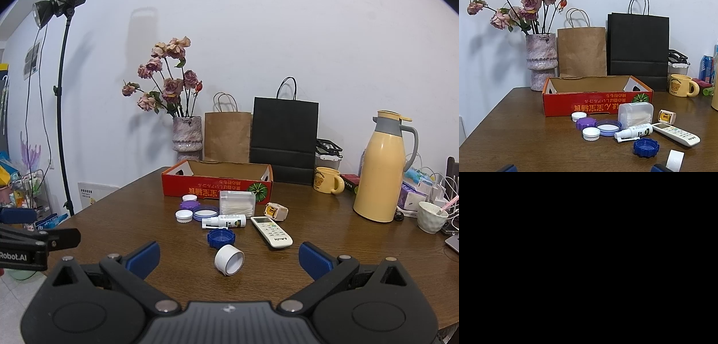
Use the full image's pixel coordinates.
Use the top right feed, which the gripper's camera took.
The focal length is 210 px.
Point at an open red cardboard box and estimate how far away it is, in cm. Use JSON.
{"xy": [586, 103], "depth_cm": 60.4}
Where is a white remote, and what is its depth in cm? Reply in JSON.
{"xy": [676, 134], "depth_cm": 45.4}
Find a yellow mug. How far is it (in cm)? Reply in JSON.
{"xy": [681, 85], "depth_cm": 78.6}
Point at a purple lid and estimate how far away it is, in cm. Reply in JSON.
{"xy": [586, 123], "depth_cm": 53.3}
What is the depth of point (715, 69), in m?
0.92
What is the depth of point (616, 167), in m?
0.38
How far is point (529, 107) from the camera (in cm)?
68.9
